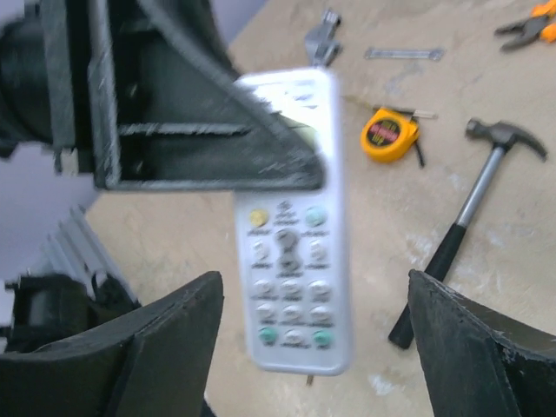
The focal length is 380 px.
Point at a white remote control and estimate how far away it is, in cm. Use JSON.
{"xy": [291, 223], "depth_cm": 15.7}
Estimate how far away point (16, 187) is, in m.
0.578
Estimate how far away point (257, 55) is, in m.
0.618
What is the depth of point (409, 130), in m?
0.414
